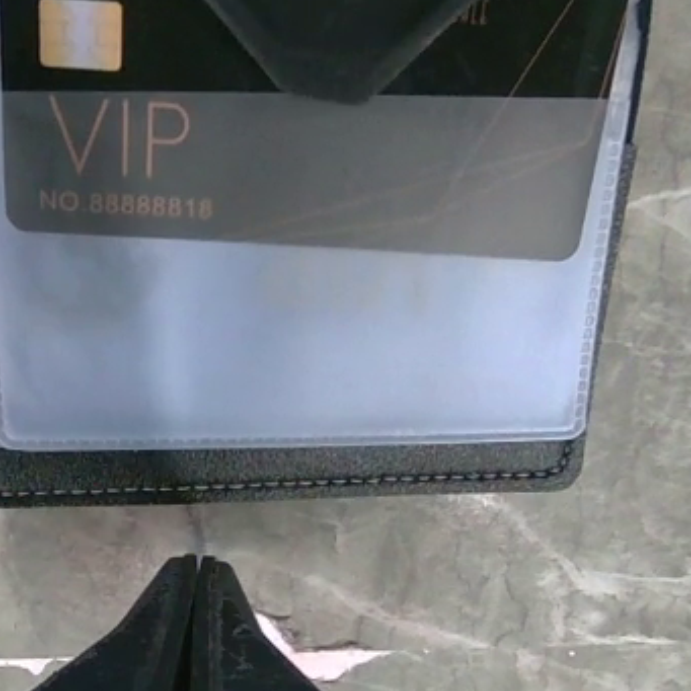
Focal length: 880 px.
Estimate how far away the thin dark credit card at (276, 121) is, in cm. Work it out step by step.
True span ~ 8.5 cm
Edge pixels: (3, 121), (600, 121)
Span in the image = 600 - 3 = 597 px
Distance from the camera = focal length * true span / span in the image = 880 * 8.5 / 597 = 12.5 cm
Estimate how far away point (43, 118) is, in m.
0.12
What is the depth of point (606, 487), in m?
0.16
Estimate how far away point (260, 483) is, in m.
0.14
